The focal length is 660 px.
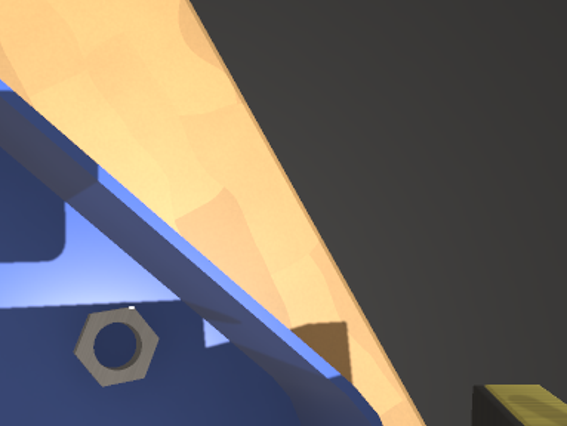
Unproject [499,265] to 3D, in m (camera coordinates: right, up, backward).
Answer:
(0.317, -0.078, -0.978)

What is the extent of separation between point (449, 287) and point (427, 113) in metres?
0.255

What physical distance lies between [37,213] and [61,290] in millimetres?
19

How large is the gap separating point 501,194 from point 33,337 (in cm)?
93.7

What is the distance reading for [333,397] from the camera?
0.432 feet

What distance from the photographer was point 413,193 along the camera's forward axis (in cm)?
94.4

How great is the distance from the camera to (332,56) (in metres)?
0.930

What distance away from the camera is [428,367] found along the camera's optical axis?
911 mm

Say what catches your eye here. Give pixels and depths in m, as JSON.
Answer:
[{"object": "tray", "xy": [19, 299], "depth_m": 0.144}, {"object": "nut", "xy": [138, 357], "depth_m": 0.144}]

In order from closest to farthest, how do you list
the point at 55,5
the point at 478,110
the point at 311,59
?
the point at 55,5 → the point at 311,59 → the point at 478,110

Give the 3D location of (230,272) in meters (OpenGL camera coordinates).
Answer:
(-0.014, -0.015, -0.166)

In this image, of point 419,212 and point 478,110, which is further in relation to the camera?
point 478,110

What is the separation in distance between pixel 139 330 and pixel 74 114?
55 mm

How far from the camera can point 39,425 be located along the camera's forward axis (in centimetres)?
14.1

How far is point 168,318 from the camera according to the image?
0.155 m

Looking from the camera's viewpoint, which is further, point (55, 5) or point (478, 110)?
point (478, 110)

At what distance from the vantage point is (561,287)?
3.322 ft

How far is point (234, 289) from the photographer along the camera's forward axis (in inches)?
4.68
